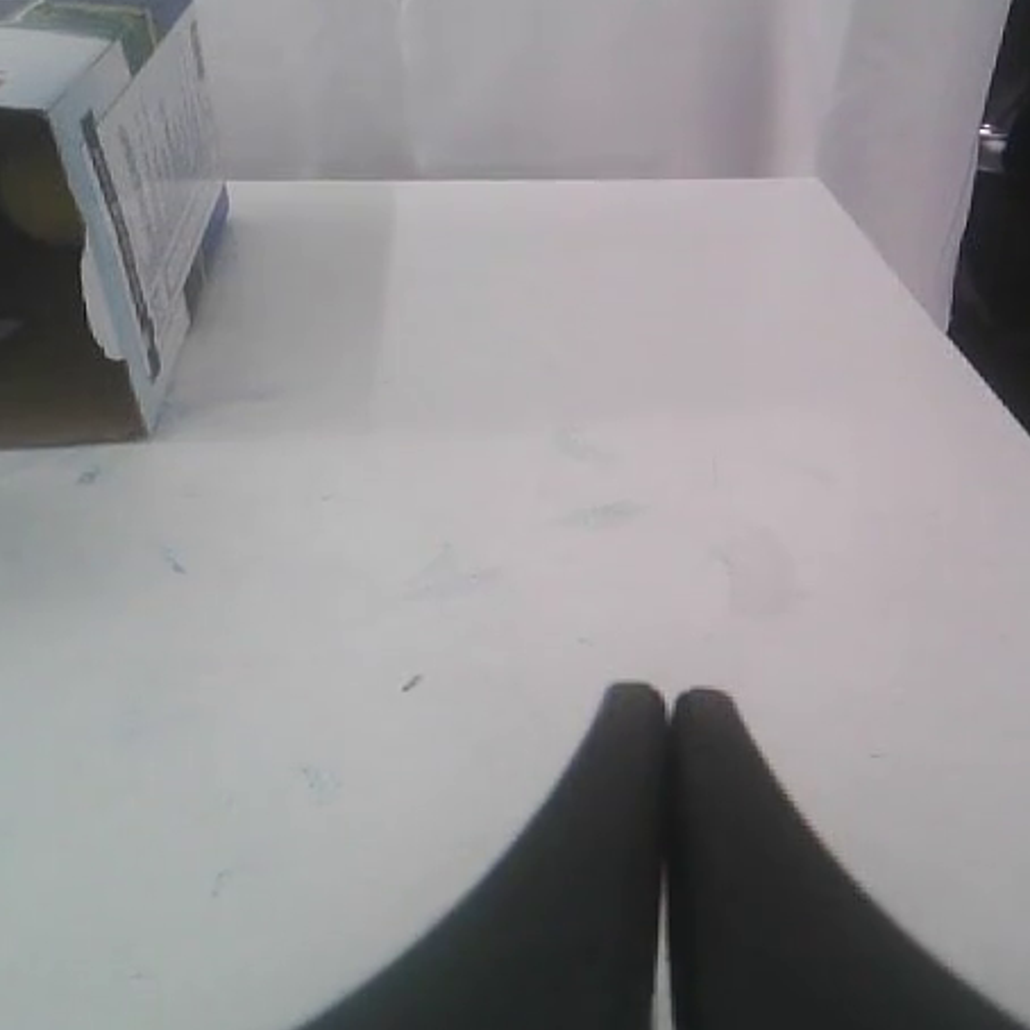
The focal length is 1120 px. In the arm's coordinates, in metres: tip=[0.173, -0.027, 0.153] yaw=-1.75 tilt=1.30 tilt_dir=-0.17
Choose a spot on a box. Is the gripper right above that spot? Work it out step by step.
Box: at (139, 184)
Going straight down, the gripper lands: below the image
Gap right in the image ≈ -0.219 m
Gap up in the image ≈ 0.371 m
Image right, in the arm's axes = (cos(yaw), sin(yaw)) = (cos(-1.75), sin(-1.75)) = (-0.178, -0.984)
Image up, in the arm's axes = (-sin(yaw), cos(yaw)) = (0.984, -0.178)
Move = gap right * image right + gap up * image up = -0.219 * (-0.178, -0.984) + 0.371 * (0.984, -0.178) = (0.404, 0.149) m
Target = tip + move = (0.173, -0.027) + (0.404, 0.149) = (0.577, 0.122) m
Distance to move = sqrt(0.404^2 + 0.149^2) = 0.431 m
Lined up (within 0.02 m)? 0.431 >= 0.02, so no
